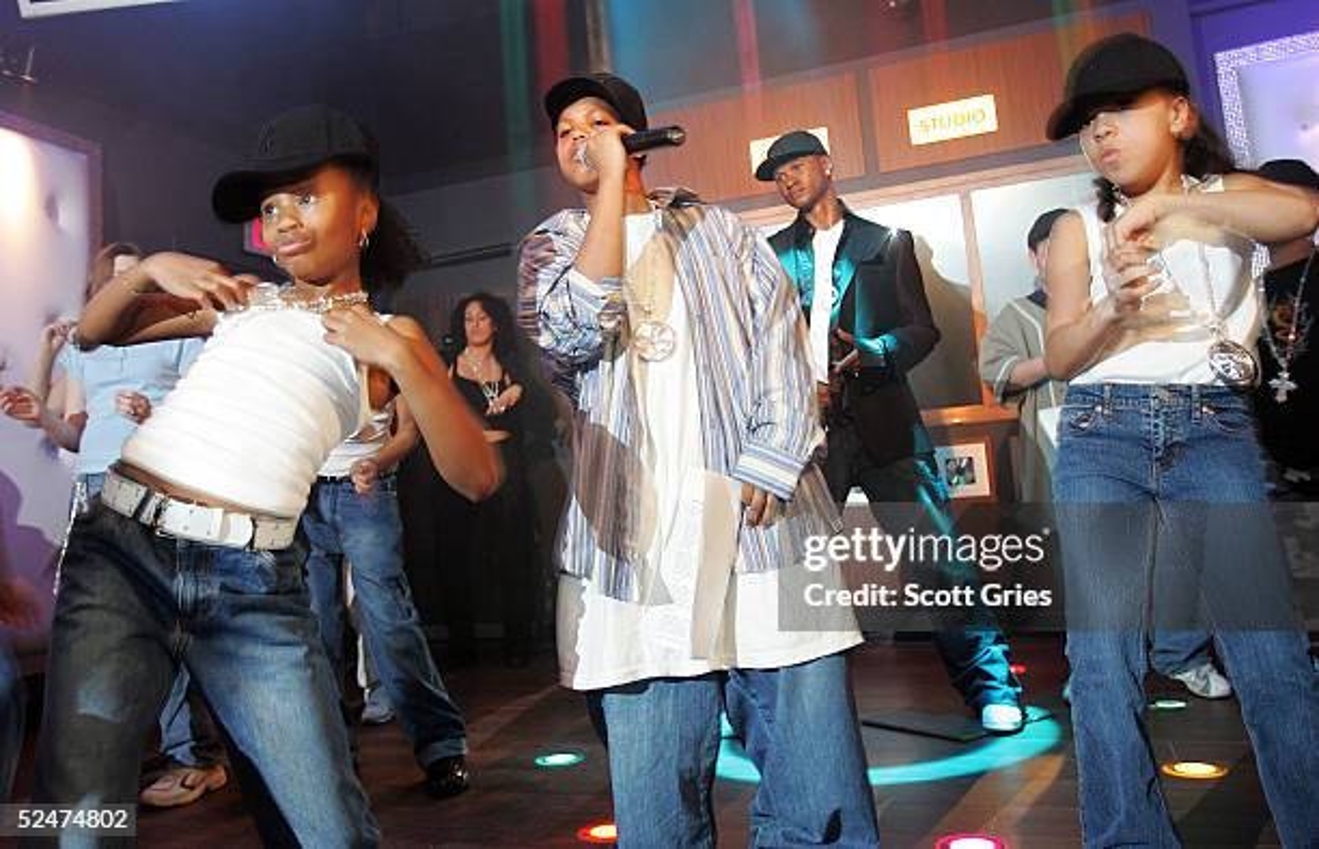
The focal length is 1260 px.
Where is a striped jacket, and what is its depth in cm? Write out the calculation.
Location: (725, 367)
Edge pixels: (651, 199), (742, 569)
Span in pixels = √((742 - 651)² + (569 - 199)²) = 381 px
Real span ≈ 64.0 cm
Distance from the camera = focal length × real span / span in pixels = 1260 × 64.0 / 381 = 211.7 cm
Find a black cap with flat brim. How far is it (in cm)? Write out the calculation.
Location: (292, 158)
Edge pixels: (212, 199), (358, 123)
Span in pixels = √((358 - 212)² + (199 - 123)²) = 165 px
Real span ≈ 28.5 cm
Distance from the camera = focal length × real span / span in pixels = 1260 × 28.5 / 165 = 217.6 cm
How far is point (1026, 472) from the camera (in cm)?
349.5
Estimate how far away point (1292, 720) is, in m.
2.11
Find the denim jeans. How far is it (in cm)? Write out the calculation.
Location: (378, 608)
Edge pixels: (326, 481), (438, 757)
Span in pixels = √((438 - 326)² + (757 - 481)²) = 298 px
Real span ≈ 75.6 cm
Distance from the camera = focal length × real span / span in pixels = 1260 × 75.6 / 298 = 319.7 cm
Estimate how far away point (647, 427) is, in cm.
211.4
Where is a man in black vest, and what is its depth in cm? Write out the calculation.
Location: (878, 388)
Edge pixels: (792, 134), (994, 729)
Span in pixels = √((994 - 792)² + (729 - 134)²) = 628 px
Real span ≈ 166.2 cm
Distance from the camera = focal length × real span / span in pixels = 1260 × 166.2 / 628 = 333.5 cm
